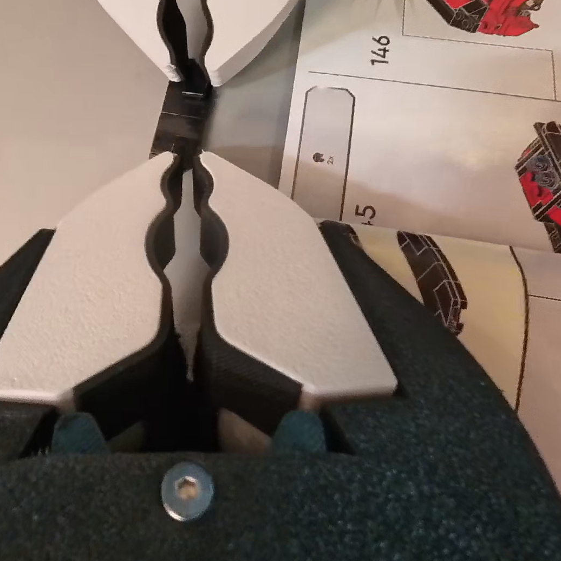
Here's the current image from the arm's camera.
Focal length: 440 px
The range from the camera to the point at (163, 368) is 7.5 centimetres.
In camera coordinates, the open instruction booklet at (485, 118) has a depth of 15.8 centimetres.
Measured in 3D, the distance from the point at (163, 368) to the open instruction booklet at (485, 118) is 14.1 centimetres.
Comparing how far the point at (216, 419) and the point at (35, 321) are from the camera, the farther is the point at (216, 419).
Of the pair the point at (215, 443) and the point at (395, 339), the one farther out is the point at (215, 443).
